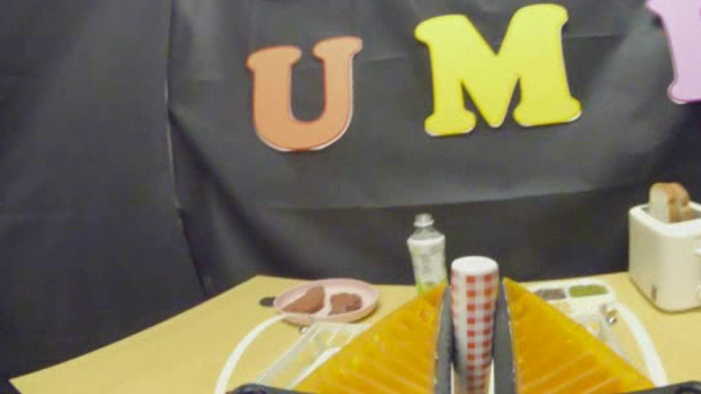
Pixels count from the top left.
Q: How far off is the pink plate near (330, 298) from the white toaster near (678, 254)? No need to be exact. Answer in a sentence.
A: The segment joining the white toaster near (678, 254) and the pink plate near (330, 298) has a length of 26 in.
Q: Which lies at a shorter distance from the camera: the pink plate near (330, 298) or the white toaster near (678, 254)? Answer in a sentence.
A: Between the white toaster near (678, 254) and the pink plate near (330, 298), the nearer to the camera turns out to be the white toaster.
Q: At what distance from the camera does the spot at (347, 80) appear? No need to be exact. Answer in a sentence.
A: From where the picture was taken, the spot at (347, 80) is about 39 in away.
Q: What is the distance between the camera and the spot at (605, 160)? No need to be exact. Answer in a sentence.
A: The range from the camera to the spot at (605, 160) is 32 in.
